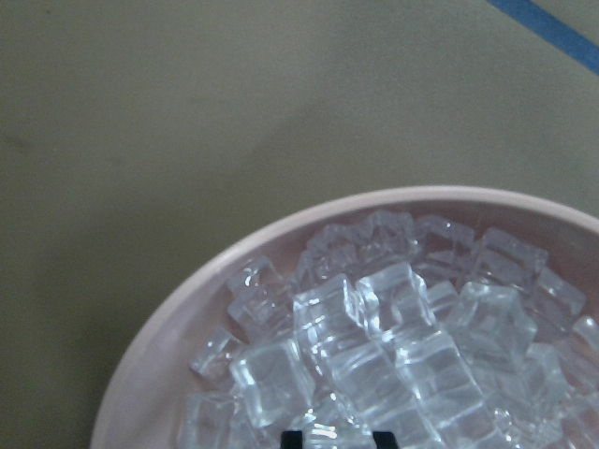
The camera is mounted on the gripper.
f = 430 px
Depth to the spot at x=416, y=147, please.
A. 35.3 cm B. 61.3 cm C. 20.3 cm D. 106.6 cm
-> C
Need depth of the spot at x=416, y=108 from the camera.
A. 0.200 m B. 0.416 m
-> A
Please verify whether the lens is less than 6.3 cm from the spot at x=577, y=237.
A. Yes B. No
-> B
